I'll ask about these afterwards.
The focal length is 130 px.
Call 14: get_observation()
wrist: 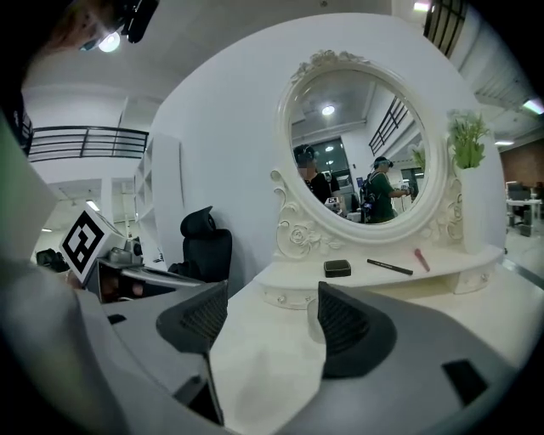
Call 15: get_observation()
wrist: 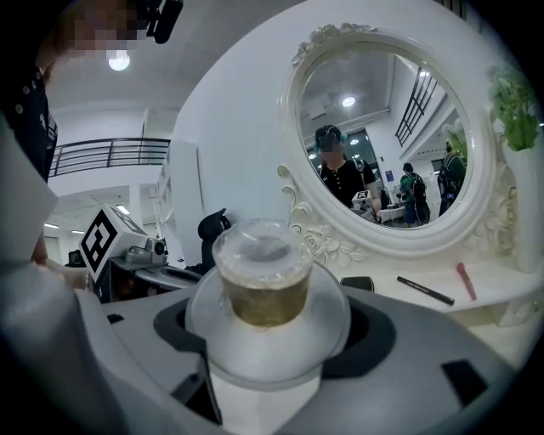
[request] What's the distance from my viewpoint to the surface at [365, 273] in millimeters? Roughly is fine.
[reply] 244 mm
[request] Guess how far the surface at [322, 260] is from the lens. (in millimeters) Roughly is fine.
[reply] 306 mm
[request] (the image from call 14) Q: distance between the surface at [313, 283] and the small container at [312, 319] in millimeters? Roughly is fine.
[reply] 85 mm
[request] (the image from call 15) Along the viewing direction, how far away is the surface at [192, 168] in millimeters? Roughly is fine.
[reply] 980 mm
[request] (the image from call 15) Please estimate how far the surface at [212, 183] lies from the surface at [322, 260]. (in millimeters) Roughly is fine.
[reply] 848 mm
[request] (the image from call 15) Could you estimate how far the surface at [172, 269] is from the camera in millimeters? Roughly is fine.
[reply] 142 mm
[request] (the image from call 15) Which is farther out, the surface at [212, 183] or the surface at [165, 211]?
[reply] the surface at [165, 211]
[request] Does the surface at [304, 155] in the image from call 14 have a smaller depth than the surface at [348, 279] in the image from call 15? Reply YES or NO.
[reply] NO
